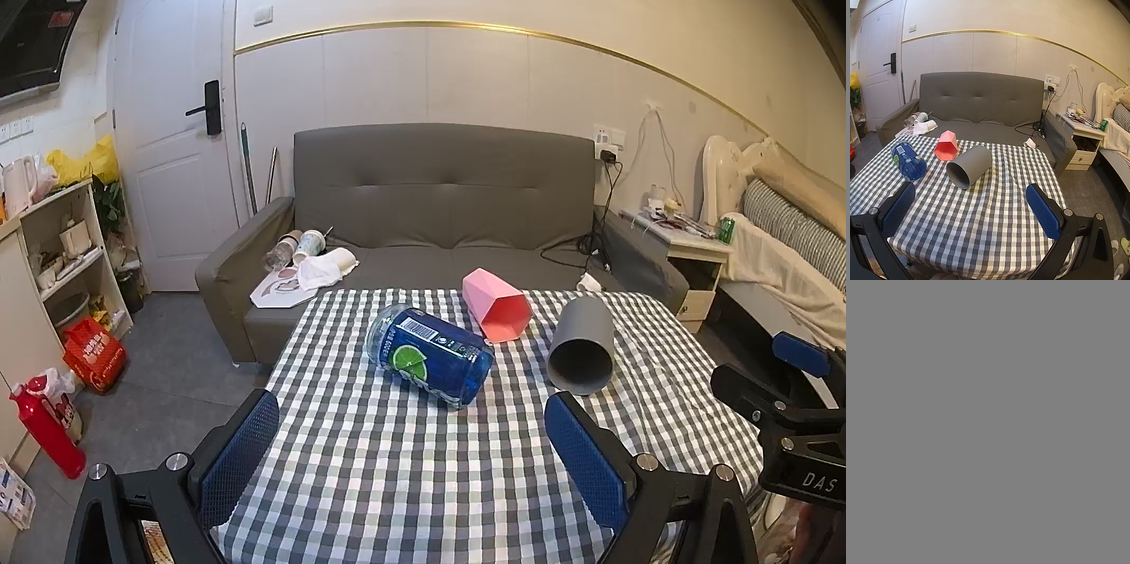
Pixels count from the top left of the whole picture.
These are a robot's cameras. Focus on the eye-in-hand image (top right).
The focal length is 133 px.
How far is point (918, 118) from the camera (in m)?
1.05
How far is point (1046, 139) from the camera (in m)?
0.94
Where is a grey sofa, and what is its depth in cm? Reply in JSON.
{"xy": [980, 103], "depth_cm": 111.2}
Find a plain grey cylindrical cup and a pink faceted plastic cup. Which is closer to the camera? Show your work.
Plain grey cylindrical cup: at (969, 167), depth: about 26.9 cm
Pink faceted plastic cup: at (946, 149), depth: about 38.6 cm
Comparison: 26.9 < 38.6
Answer: plain grey cylindrical cup
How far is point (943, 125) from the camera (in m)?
1.09
